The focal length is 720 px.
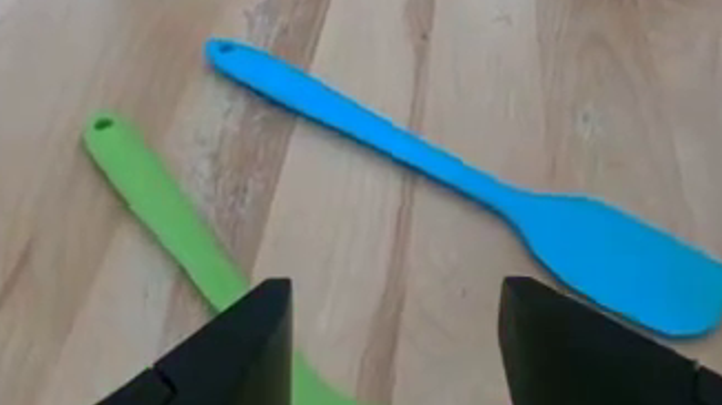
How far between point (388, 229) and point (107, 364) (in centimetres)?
9.6

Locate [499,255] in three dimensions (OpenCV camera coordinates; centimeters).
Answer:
(4.4, 1.7, 23.3)

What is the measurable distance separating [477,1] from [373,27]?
5.5 cm

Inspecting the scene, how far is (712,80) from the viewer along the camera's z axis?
11.93 inches

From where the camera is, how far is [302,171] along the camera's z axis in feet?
0.829

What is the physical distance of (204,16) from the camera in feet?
1.029

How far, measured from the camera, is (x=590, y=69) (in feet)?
0.994

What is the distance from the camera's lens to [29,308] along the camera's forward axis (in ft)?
0.680

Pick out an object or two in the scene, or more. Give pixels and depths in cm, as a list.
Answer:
- green spatula (193, 255): 22.0 cm

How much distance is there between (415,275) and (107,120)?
0.124 metres

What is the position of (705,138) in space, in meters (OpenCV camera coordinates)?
(0.130, -0.024, 0.278)

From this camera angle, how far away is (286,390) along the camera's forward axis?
0.095m

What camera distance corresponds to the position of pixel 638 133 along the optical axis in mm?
277

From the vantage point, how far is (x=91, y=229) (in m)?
0.229

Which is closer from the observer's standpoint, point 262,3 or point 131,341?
point 131,341

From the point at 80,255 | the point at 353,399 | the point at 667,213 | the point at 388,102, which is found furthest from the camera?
the point at 388,102

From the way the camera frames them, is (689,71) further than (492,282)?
Yes

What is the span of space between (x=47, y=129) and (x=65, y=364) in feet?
0.329
